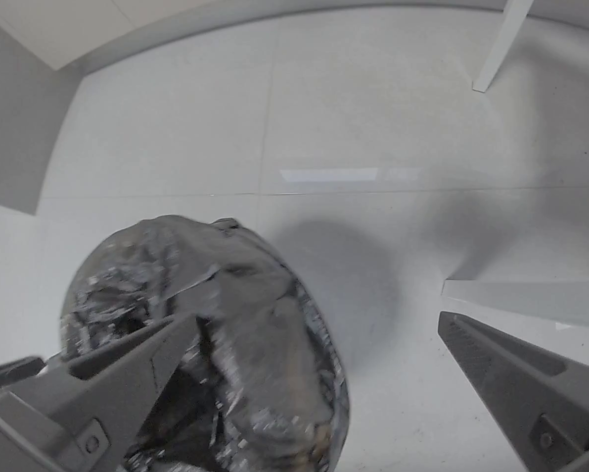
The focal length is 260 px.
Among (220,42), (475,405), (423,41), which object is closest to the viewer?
(475,405)

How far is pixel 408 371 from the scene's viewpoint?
1.102 feet

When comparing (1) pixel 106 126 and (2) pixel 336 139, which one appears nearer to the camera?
(2) pixel 336 139

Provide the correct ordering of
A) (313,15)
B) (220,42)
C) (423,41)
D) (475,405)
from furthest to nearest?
(220,42)
(313,15)
(423,41)
(475,405)

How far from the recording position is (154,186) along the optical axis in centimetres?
48.9

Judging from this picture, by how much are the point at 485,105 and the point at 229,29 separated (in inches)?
24.46

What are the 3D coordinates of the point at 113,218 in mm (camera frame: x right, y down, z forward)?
(-402, -25, 507)

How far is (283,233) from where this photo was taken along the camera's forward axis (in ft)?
1.341

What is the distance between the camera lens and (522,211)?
31.6 cm

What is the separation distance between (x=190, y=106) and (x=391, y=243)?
0.496m

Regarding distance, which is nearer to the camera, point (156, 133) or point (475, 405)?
point (475, 405)

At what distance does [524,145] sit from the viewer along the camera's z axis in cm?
32.2

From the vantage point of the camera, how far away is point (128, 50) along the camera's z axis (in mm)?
582

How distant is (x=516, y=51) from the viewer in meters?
0.334

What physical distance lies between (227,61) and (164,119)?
19.8cm

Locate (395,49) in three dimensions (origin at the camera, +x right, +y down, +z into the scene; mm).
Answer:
(201, -367, 401)

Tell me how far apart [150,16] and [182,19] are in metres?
0.088

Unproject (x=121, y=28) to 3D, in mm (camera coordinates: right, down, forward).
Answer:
(-457, -497, 447)

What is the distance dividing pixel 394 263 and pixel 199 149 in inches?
16.19

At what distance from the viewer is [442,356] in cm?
32.6

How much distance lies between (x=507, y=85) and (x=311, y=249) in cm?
48.6

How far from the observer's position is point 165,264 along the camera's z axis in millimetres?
130
